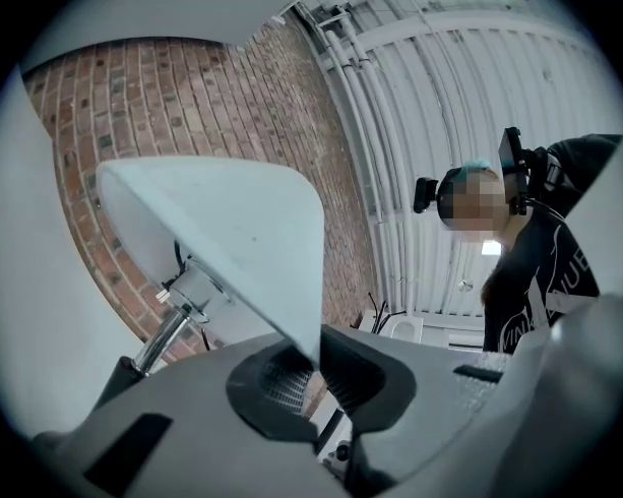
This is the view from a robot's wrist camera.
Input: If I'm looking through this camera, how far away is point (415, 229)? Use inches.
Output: 67.6 inches
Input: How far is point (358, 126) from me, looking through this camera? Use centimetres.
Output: 112.1 centimetres
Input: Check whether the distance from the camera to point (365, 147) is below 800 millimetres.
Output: No
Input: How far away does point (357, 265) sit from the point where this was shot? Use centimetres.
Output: 139.6 centimetres
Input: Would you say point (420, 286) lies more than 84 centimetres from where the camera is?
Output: Yes
